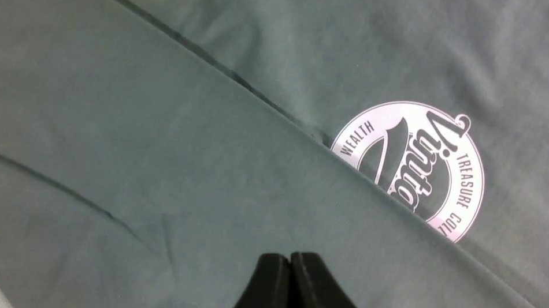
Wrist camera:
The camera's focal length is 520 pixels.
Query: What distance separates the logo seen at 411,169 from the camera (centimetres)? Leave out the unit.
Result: 27.6
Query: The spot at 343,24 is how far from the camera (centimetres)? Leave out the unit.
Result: 28.3
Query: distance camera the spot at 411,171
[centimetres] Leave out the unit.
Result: 27.6
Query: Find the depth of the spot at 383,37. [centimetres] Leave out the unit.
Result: 28.2
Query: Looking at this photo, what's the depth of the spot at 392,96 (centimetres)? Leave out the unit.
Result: 27.9
